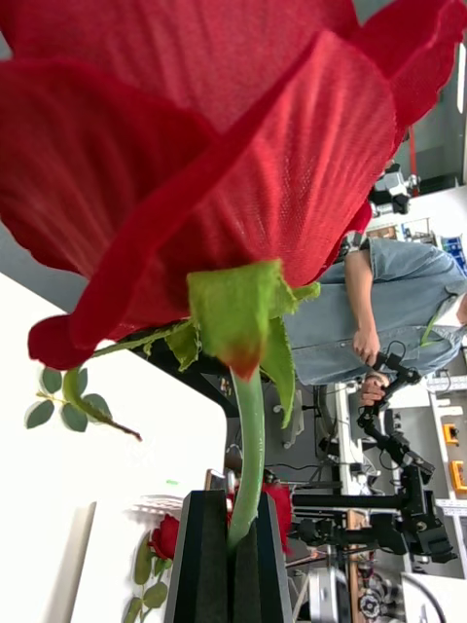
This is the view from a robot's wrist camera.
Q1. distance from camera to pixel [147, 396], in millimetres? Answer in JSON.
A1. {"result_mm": 727}

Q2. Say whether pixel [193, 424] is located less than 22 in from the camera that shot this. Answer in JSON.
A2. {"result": false}

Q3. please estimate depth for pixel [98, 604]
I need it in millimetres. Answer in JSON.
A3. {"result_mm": 533}

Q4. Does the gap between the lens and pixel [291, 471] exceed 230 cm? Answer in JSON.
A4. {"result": true}

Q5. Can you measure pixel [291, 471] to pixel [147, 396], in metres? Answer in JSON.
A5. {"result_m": 3.153}

